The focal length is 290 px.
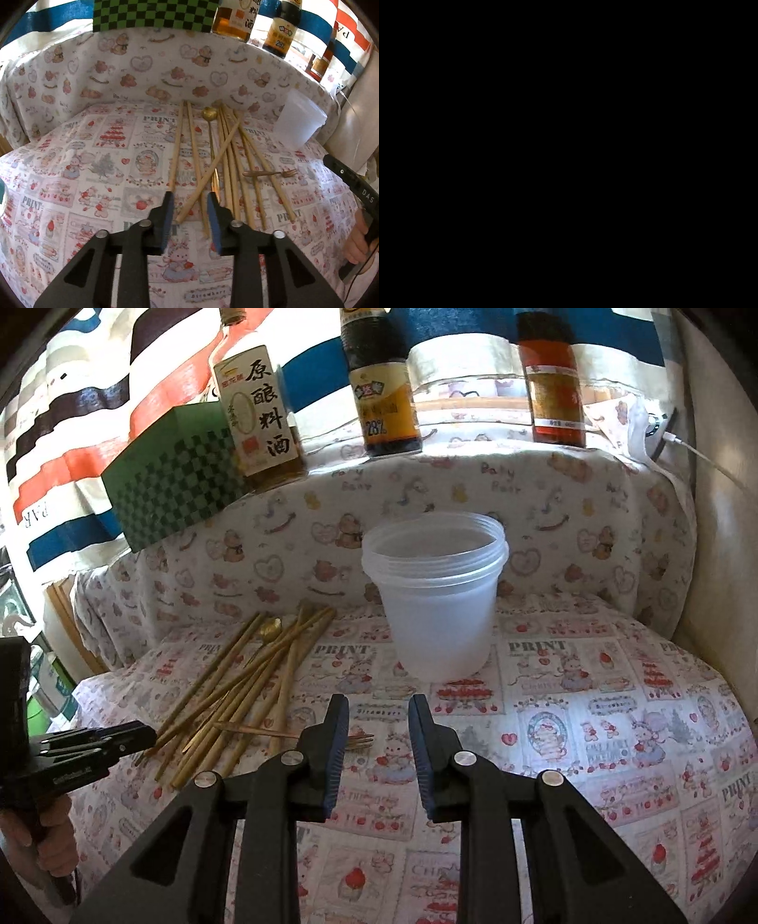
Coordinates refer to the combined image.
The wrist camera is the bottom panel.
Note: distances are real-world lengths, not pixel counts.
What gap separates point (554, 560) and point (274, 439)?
303mm

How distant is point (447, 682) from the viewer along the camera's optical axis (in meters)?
0.21

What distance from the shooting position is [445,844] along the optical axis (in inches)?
4.68

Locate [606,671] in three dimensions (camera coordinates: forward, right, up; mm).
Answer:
(178, 182, -35)

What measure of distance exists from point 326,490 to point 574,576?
26.5cm

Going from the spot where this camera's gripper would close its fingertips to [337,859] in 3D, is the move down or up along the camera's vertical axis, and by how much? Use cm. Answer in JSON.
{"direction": "down", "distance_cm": 9.0}

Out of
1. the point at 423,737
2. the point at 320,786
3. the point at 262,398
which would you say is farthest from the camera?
the point at 262,398

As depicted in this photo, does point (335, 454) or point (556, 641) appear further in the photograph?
point (335, 454)

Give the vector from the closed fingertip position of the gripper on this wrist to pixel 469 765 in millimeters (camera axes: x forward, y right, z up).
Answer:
(-55, 25, -3)

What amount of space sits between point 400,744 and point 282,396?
32.5 centimetres

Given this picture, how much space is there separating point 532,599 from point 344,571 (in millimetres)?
199

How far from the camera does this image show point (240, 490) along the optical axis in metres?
0.28

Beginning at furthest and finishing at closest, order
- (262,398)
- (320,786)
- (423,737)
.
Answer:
1. (262,398)
2. (423,737)
3. (320,786)

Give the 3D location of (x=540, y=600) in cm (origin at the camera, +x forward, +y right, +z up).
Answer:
(26.8, 16.6, 2.8)

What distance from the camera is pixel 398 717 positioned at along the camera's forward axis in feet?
0.64

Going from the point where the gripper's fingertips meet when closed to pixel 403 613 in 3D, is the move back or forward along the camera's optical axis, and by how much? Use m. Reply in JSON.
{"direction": "forward", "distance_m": 0.051}

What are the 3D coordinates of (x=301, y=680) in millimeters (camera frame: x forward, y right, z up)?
(244, -67, -46)

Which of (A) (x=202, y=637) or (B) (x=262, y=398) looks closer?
(B) (x=262, y=398)

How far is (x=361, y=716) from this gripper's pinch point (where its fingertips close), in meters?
0.08

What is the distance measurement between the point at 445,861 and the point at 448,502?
262mm

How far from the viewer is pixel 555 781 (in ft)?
0.21

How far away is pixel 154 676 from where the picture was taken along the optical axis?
29.4 cm

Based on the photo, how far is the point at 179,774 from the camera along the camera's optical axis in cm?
16.7

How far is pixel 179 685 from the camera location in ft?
0.89

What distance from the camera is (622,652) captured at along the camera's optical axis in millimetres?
187

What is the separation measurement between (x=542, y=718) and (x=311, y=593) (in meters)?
0.25
